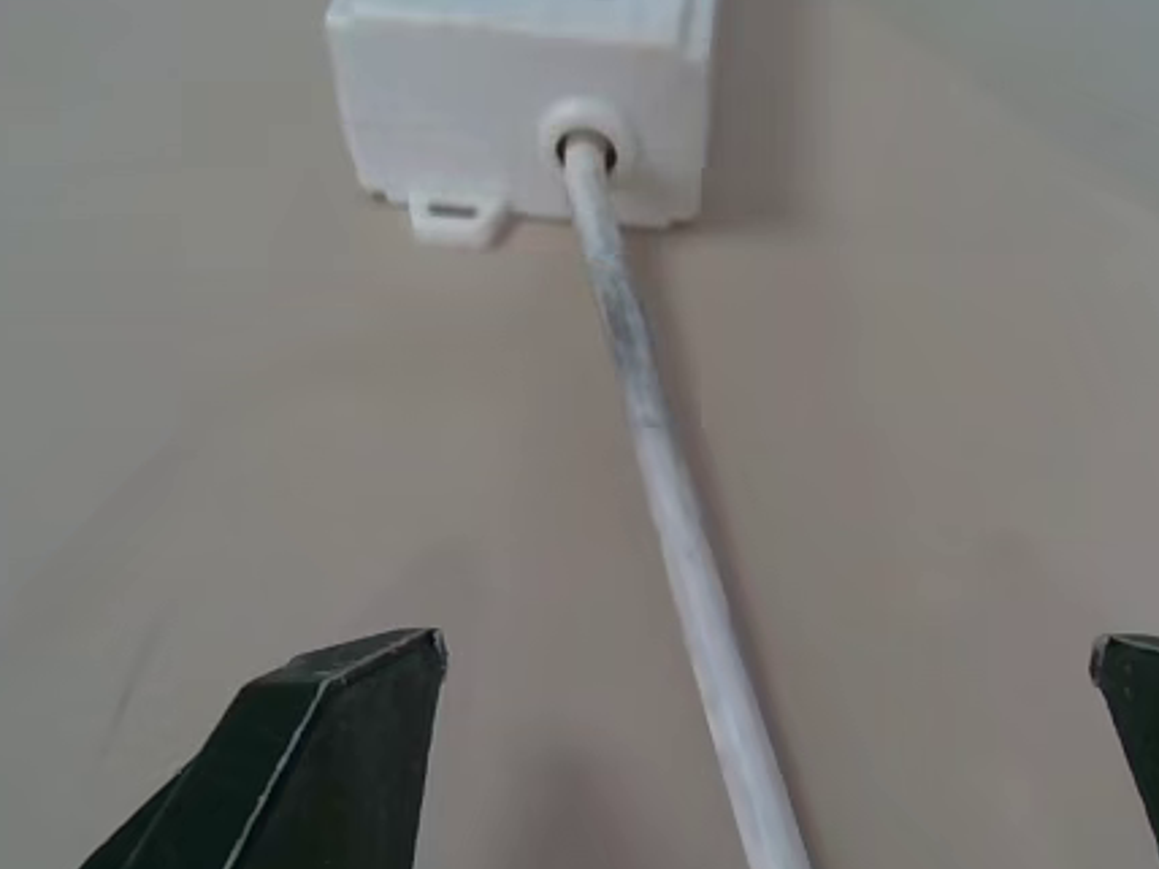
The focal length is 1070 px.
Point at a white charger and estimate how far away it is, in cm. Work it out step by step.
Pixel: (494, 36)
Endpoints: (337, 77), (708, 77)
Apparent span = 708 - 337 = 371 px
Actual span ≈ 6.0 cm
Distance = focal length × actual span / apparent span = 1070 × 6.0 / 371 = 17.3 cm
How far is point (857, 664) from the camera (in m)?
0.15
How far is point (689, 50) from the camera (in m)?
0.17
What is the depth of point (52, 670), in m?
0.14
